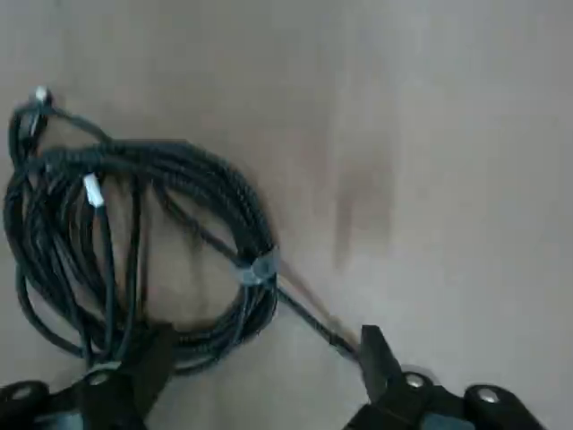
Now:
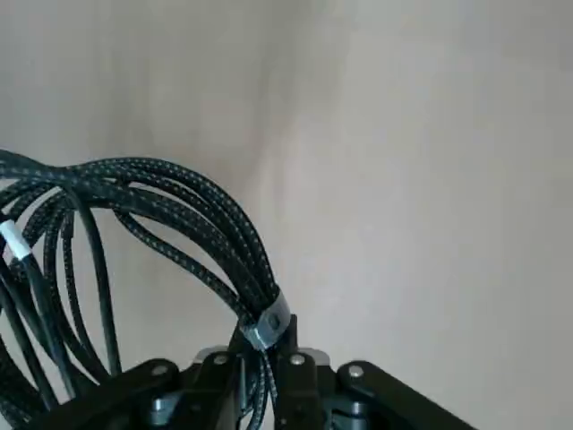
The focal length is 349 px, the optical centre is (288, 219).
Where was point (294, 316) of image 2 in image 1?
on the gripper
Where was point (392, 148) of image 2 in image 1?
[529, 256]
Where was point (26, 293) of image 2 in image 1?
moved
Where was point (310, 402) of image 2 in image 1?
on the gripper
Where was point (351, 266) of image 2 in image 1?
out of view
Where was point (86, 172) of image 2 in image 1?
moved
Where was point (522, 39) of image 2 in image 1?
out of view
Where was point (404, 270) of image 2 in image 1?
out of view
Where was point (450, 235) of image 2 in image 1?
out of view
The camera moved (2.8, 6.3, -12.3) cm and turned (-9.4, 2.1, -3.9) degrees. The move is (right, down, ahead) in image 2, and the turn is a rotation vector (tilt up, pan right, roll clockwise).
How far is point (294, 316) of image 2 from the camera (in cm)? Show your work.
Same point in image 1: it moves with the camera, so can't triangulate
Depth ≈ 14.7 cm
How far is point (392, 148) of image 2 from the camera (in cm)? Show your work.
Same point in image 1: (529, 256)
Lens distortion: small
With the camera's turn undone = (529, 256) rotated by (9.4, -2.1, 3.9) degrees = (508, 214)
Disparity in x = 508 - 392 = 116 px
Pixels from centre = 508 - 288 = 220 px
Depth = (focal length · move right - pixels from centre · move ahead) / disparity = (349 · 2.8 - 220 · (-12.3)) / 116 = (977.2 - (-2706)) / 116 = 3683.2 / 116 = 31.8 cm
